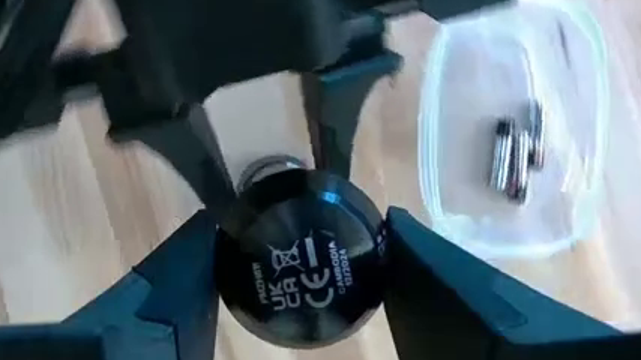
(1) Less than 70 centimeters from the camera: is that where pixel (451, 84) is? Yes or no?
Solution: yes
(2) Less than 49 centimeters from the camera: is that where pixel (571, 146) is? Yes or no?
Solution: yes
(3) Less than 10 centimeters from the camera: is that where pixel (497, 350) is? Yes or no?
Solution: yes
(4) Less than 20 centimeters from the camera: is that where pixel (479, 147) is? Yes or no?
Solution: no
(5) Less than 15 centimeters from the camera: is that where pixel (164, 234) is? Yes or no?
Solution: no
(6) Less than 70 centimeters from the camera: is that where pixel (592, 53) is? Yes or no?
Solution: yes
